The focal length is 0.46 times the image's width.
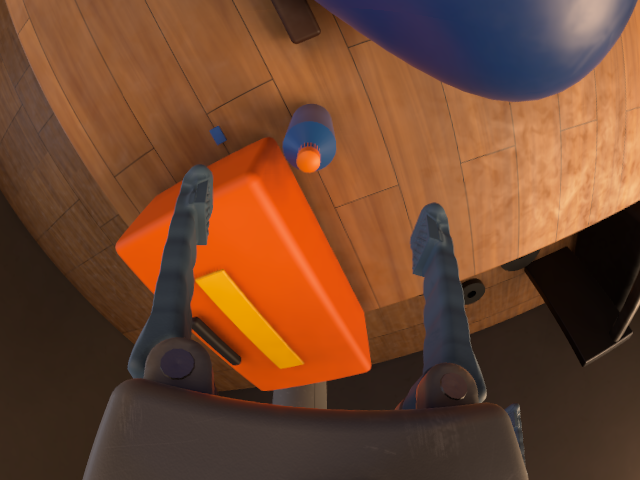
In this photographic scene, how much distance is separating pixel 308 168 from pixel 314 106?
0.134 metres

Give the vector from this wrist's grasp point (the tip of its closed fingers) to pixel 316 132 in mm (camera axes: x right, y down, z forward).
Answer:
(-2, -77, 84)

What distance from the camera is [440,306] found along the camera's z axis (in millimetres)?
110

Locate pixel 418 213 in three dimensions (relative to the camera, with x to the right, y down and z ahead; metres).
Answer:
(0.153, -0.041, 0.441)

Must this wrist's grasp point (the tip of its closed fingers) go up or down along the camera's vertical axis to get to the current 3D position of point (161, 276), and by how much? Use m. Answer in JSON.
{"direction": "down", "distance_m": 0.034}

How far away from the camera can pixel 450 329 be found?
0.313 ft

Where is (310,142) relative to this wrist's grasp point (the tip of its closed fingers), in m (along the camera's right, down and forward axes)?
(-0.007, -0.066, 0.081)

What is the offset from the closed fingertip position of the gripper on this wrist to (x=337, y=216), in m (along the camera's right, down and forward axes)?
(0.028, -0.014, 0.269)

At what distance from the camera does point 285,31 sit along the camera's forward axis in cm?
29.1

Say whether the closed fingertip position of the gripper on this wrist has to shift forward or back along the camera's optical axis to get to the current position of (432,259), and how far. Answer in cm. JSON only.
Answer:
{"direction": "back", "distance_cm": 3.2}

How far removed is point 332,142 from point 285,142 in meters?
0.045

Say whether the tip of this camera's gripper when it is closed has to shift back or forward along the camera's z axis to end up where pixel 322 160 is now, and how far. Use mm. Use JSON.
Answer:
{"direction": "forward", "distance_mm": 98}

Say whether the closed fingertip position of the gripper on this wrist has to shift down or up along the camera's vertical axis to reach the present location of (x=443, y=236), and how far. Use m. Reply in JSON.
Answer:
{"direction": "down", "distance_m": 0.019}

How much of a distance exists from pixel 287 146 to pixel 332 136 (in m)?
0.044

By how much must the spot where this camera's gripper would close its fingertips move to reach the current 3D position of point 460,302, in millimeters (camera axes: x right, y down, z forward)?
(58, 47, -67)

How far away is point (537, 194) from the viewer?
416 mm

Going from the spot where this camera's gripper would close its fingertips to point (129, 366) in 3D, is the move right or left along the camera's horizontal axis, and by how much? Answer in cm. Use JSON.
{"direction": "left", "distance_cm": 5.0}

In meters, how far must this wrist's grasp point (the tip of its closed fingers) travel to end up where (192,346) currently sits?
0.121

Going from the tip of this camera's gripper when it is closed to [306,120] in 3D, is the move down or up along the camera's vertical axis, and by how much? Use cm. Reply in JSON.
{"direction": "up", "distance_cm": 9.2}

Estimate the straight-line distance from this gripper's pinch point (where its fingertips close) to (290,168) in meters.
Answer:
0.239
